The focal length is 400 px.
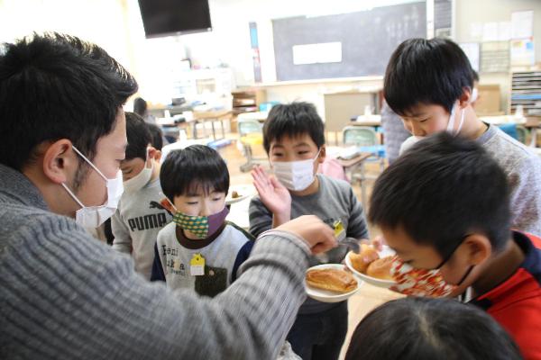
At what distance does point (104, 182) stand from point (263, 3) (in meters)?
8.35

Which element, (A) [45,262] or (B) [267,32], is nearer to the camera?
(A) [45,262]

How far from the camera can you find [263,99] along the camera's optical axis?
895cm

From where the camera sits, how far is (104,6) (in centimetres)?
786

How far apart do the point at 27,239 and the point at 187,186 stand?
1.02 metres

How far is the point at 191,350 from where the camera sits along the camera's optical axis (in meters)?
0.64

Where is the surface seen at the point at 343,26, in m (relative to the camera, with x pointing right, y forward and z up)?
(1.43, 7.79, 3.02)

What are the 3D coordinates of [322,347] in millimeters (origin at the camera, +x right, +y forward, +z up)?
(221, 1692, -718)

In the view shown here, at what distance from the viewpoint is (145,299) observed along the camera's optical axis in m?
0.64

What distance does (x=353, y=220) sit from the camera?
5.69 feet

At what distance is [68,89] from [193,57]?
363 inches

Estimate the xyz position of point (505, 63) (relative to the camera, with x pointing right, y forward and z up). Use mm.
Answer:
(4026, 6797, 2001)

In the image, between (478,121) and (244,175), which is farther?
(244,175)

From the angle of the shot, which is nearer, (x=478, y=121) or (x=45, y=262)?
(x=45, y=262)

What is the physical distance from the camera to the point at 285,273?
80 cm

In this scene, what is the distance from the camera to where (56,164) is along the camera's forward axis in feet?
2.75

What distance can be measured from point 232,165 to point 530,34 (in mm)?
5465

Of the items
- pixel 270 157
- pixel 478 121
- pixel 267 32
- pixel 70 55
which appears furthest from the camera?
pixel 267 32

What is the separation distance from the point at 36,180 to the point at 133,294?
14.7 inches

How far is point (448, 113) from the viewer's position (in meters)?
1.49

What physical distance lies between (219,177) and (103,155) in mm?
758

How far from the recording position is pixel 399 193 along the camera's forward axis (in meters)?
0.92

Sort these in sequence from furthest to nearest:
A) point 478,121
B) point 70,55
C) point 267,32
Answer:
1. point 267,32
2. point 478,121
3. point 70,55
